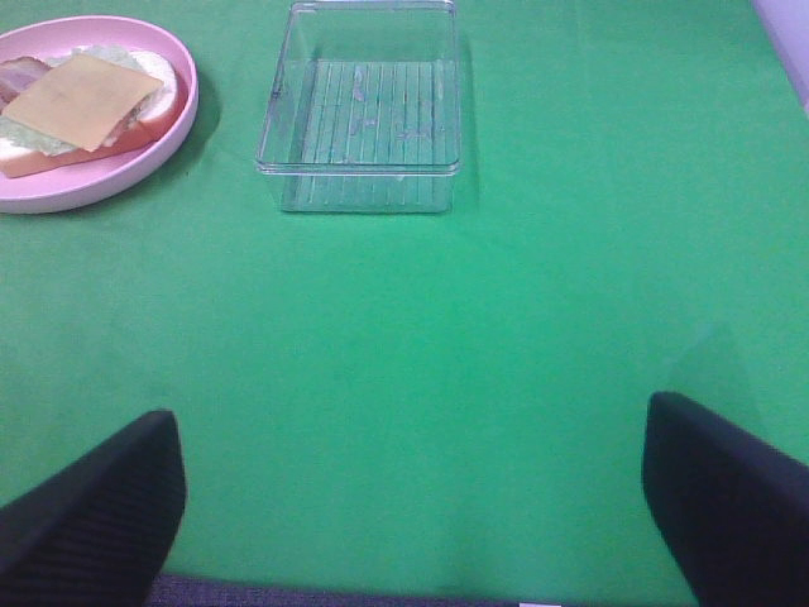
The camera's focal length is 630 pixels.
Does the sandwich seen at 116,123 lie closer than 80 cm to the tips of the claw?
Yep.
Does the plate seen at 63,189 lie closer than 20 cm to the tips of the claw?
Nope.
